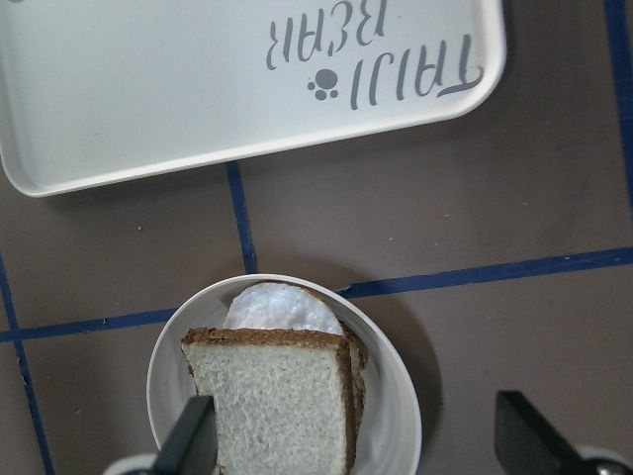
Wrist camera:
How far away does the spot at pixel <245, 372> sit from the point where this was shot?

28.4 cm

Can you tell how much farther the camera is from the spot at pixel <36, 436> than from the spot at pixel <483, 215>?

11.8 cm

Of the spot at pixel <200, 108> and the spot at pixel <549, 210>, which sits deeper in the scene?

the spot at pixel <200, 108>

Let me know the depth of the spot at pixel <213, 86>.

32.5 cm

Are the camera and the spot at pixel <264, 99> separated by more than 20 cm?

yes

